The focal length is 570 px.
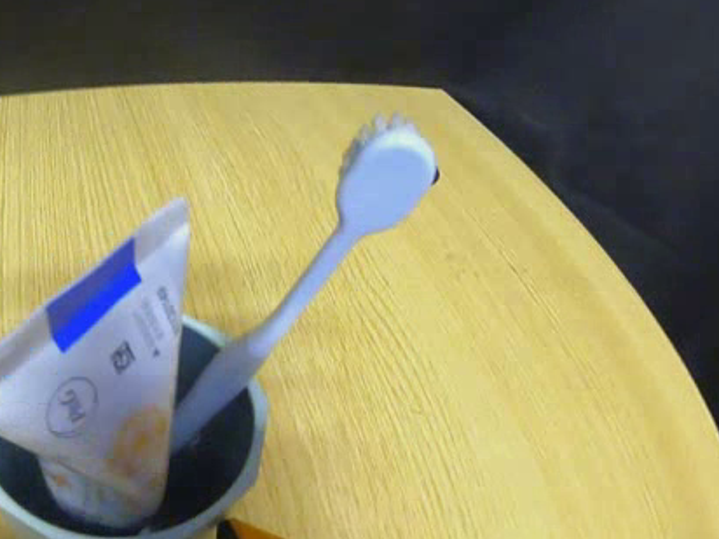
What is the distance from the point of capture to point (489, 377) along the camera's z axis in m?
0.29

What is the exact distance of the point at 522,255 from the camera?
1.269 ft

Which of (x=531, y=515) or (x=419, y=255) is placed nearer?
(x=531, y=515)

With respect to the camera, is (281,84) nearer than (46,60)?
No

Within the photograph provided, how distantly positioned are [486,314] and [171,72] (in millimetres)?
324

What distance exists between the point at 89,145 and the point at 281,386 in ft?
0.78

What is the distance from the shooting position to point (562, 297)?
1.204ft

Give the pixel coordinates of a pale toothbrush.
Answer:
(346, 236)

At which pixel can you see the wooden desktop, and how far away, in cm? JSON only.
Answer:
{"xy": [505, 402], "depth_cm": 28.2}

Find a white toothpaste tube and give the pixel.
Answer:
[96, 384]

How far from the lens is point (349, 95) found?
496mm

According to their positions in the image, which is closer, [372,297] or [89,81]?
[372,297]

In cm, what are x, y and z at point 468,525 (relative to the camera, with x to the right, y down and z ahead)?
(6.0, 12.0, 22.3)

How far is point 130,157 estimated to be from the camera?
34.7 cm

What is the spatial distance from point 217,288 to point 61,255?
0.09 m

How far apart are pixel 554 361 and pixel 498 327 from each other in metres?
0.04

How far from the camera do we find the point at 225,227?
1.045 ft

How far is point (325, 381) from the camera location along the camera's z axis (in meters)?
0.25

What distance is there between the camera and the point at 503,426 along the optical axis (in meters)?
0.27

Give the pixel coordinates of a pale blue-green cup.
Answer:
[243, 450]

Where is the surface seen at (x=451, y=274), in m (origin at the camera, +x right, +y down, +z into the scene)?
(0.057, 0.003, 0.344)
